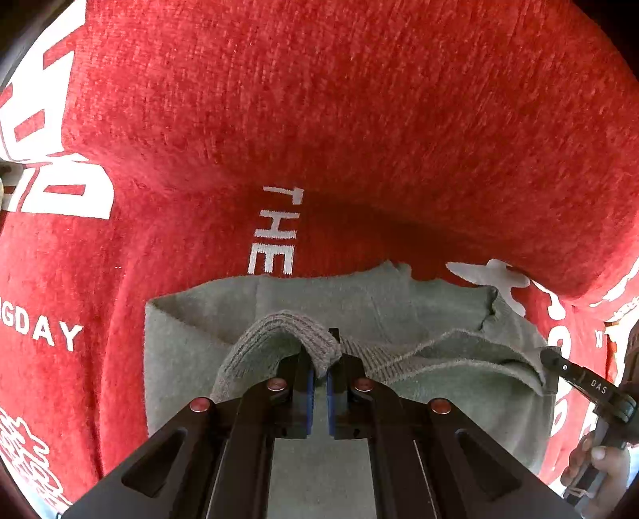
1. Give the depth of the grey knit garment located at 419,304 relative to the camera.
0.184 m
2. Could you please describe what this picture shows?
A black gripper is reaching toward a grey piece of knit fabric lying on a large red cloth with white lettering, with a hand holding another black tool at the right.
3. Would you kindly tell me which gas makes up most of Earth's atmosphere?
Nitrogen makes up most of Earth's atmosphere.
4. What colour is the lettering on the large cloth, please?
White
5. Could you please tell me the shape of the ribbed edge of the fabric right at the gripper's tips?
It curves up into a rounded arch.
